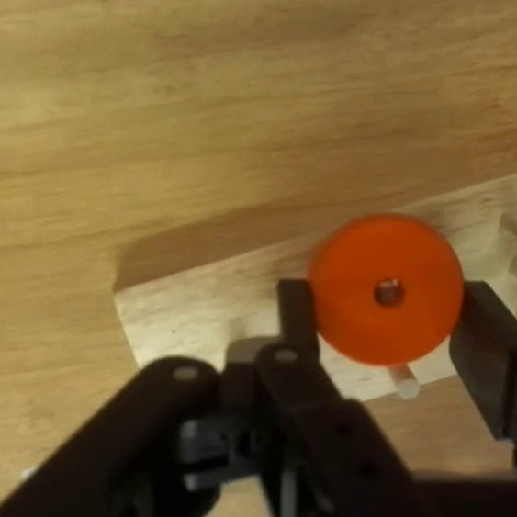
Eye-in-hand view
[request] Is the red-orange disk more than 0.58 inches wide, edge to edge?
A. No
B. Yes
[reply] B.
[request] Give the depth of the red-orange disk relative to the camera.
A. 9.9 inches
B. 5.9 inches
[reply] B.
